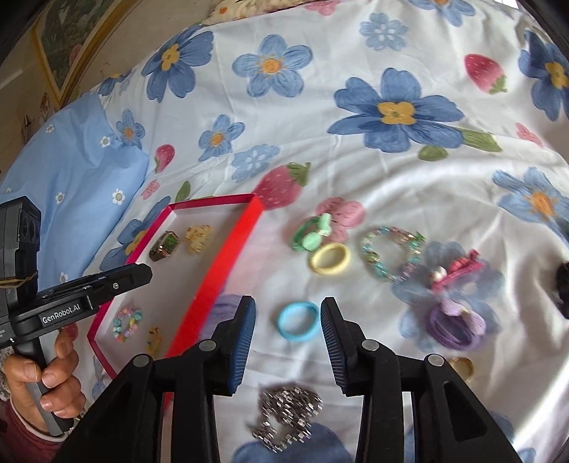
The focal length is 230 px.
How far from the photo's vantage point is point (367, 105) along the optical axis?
0.41 metres

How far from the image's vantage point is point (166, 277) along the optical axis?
0.939 feet

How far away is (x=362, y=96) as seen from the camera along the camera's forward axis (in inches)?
16.17

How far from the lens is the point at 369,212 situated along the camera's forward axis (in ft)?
0.82

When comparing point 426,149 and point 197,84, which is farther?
point 197,84

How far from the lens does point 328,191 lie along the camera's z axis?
30.7 centimetres

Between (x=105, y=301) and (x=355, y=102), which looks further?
(x=355, y=102)

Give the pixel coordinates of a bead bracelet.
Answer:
[127, 324]

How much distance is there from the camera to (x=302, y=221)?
0.29 metres

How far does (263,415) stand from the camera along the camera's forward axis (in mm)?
133

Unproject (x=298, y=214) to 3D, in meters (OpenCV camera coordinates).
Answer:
(0.019, -0.023, 0.304)

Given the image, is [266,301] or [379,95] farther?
[379,95]

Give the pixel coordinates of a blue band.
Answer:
(297, 321)

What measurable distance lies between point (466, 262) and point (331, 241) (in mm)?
145

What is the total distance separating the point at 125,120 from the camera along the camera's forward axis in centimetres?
59.6

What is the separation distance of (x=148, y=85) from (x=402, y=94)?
2.255 ft

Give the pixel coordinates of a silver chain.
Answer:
(288, 412)

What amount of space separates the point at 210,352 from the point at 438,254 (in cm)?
20.6

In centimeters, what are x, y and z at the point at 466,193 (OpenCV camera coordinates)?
(21.8, -4.9, 20.6)

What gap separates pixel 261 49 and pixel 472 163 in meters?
0.48
